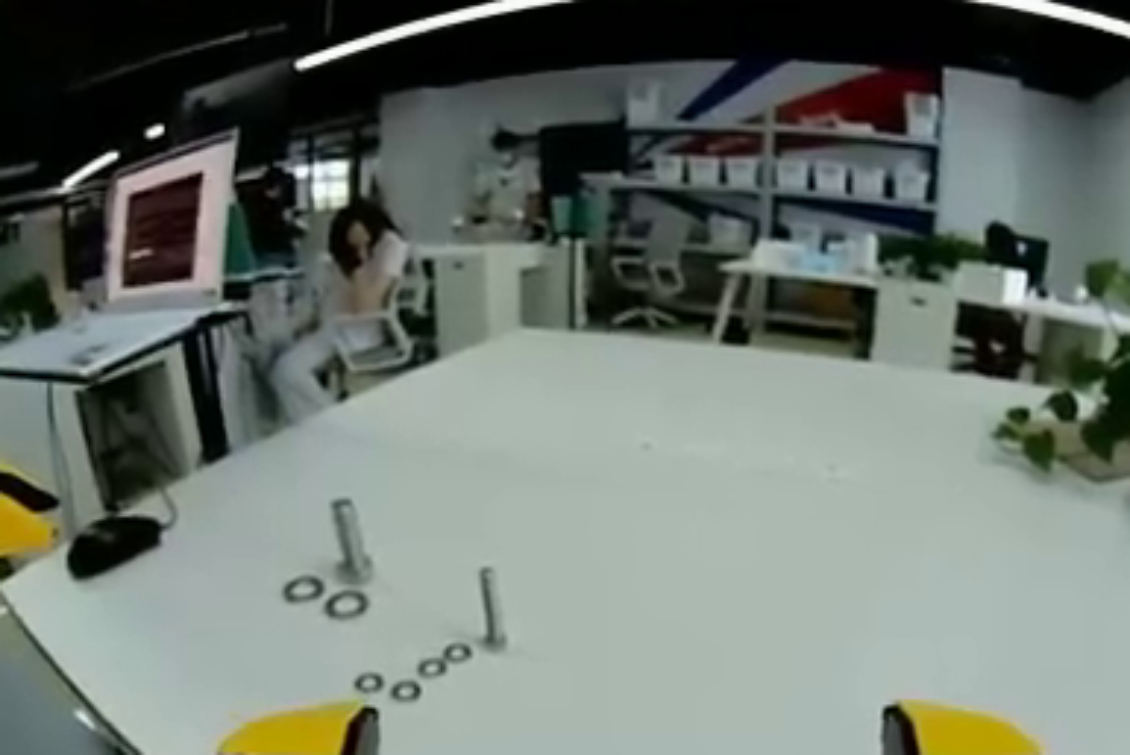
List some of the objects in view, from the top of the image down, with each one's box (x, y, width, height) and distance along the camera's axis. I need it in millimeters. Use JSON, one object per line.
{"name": "white storage bin", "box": [625, 79, 38, 44], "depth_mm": 5380}
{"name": "white storage bin", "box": [904, 94, 38, 47], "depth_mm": 4423}
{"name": "computer monitor", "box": [106, 132, 132, 174], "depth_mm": 716}
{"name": "white storage bin", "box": [775, 159, 35, 32], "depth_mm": 5060}
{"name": "white storage bin", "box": [892, 162, 38, 41], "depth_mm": 4676}
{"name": "white storage bin", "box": [851, 165, 38, 35], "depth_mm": 4819}
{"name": "metal bolt", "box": [332, 499, 41, 86], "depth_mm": 461}
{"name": "black computer mouse", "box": [68, 514, 96, 65], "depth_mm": 448}

